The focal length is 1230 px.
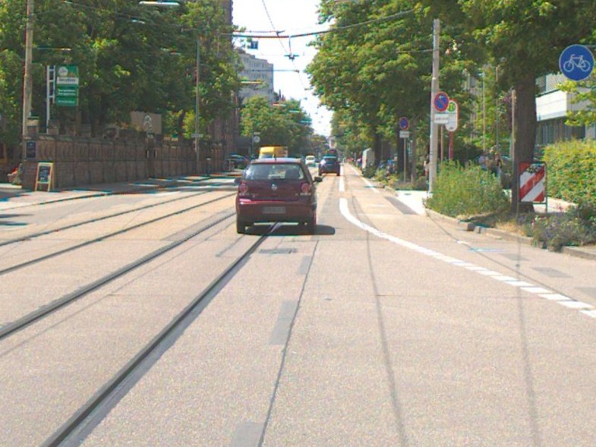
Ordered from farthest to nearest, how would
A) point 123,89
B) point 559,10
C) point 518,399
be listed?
point 123,89 → point 559,10 → point 518,399

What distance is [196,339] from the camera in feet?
35.0

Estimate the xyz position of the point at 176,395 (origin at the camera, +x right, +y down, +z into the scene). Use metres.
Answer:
(-0.79, 1.06, 8.04)

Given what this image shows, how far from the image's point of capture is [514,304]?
12.8m

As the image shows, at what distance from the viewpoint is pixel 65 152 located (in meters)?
55.9

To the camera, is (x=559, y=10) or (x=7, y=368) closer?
(x=7, y=368)

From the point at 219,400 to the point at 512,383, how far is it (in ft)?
6.50

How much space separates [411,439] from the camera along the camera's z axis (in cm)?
680

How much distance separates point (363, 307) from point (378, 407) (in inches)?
201

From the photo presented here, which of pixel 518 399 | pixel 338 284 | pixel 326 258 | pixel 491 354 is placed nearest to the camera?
pixel 518 399

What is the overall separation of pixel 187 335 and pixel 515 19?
12756 millimetres

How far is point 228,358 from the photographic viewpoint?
9516 mm

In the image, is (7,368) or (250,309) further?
(250,309)

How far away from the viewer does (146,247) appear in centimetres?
2183

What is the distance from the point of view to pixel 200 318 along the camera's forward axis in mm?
12377

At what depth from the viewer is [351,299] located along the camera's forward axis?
13439 mm

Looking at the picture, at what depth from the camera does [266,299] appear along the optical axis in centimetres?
1359

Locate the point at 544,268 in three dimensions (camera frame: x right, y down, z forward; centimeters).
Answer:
(350, 61, 1743)

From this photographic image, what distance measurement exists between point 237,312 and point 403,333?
7.33ft

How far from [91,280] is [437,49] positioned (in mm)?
48486

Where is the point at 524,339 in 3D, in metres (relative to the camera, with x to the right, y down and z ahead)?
(1.90, 0.93, 10.34)

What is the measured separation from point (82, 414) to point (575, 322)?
5.51 meters

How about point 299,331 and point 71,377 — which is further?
point 299,331
